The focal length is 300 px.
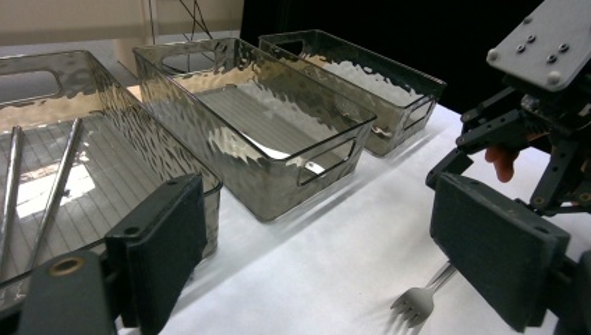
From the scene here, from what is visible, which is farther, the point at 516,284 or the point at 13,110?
the point at 13,110

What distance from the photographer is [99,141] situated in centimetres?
32.7

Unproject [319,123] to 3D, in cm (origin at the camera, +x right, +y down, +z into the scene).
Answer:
(3.1, -5.7, 39.2)

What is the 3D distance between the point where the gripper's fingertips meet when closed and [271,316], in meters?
0.146

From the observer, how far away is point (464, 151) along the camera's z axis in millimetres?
266

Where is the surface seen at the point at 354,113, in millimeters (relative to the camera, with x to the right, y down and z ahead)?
(68, -62, 347)

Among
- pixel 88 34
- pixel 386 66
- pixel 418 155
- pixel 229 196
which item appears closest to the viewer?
pixel 229 196

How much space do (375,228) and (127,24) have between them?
148.5 centimetres

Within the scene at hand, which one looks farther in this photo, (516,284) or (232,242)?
(232,242)

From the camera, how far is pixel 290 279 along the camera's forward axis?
0.243 meters

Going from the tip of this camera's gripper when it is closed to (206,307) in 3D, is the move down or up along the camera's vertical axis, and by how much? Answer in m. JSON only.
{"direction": "down", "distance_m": 0.092}

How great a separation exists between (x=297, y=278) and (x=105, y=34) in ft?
4.814

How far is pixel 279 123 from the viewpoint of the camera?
16.66 inches

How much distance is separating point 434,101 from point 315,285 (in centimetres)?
33.6

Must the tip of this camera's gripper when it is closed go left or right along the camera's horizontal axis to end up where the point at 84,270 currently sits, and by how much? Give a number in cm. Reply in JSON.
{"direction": "left", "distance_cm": 5.1}

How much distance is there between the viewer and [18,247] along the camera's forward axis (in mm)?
222

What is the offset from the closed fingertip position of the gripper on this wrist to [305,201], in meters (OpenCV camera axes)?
(0.001, 0.028, 0.200)

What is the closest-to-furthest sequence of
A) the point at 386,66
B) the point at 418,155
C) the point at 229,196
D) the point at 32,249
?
the point at 32,249 < the point at 229,196 < the point at 418,155 < the point at 386,66

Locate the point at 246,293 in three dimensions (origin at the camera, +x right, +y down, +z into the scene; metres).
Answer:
(-0.037, 0.095, 0.227)

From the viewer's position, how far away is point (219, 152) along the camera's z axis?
0.291m

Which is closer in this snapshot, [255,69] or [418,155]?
[418,155]

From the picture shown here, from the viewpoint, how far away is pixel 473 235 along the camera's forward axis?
0.256 ft

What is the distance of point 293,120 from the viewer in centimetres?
42.6

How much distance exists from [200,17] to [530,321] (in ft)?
5.933

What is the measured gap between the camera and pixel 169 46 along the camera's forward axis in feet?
1.262

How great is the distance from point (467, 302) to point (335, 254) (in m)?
0.117

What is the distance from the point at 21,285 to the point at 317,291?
18.0 centimetres
